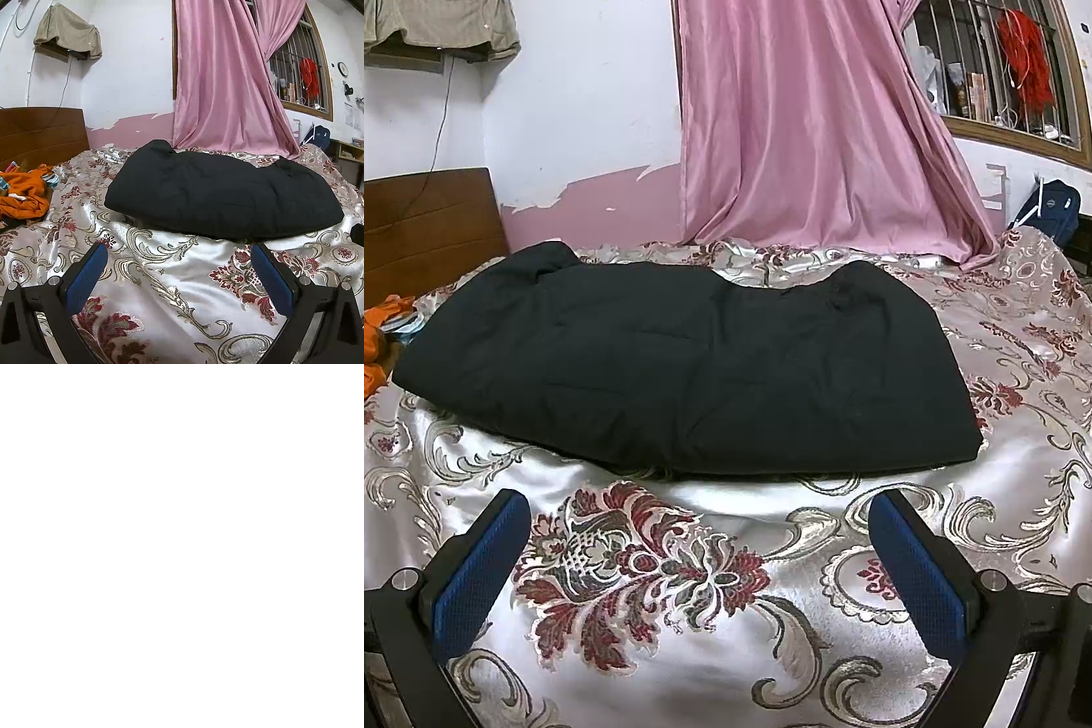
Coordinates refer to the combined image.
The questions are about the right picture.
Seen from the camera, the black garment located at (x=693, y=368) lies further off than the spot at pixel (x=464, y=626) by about 24.8 cm.
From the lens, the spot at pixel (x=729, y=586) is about 22.1 cm away.
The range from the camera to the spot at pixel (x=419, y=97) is 98.3 cm.
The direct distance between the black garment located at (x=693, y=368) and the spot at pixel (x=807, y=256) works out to 93.6 cm.
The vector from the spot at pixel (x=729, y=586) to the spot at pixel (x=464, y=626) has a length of 19.1 cm.
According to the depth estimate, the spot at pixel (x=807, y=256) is 114.7 cm from the camera.
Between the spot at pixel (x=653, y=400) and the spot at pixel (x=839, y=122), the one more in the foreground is the spot at pixel (x=653, y=400).
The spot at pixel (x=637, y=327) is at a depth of 34.0 cm.
